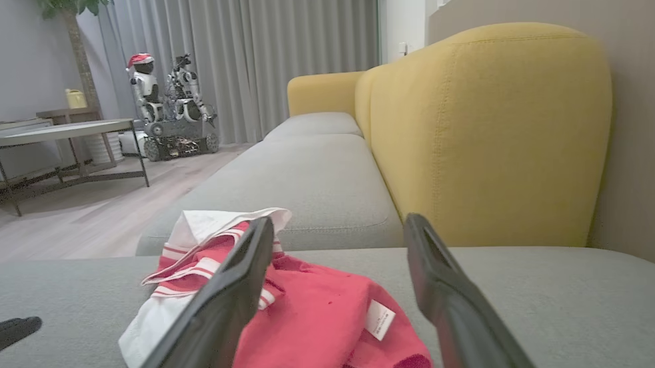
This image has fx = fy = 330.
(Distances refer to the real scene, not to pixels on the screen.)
The distance separating the spot at x=90, y=80 and the spot at x=300, y=50 is roughly 7 feet.
The spot at x=118, y=36 sits 12 feet from the camera.
The spot at x=90, y=80 sits 10 feet from the camera.
From the viewpoint of this photo, the spot at x=605, y=2 is 2 feet away.
The distance between the camera and the spot at x=319, y=2 comes out to 11 feet.
The vector from the spot at x=319, y=2 to the spot at x=605, y=2 has a length of 11 feet.
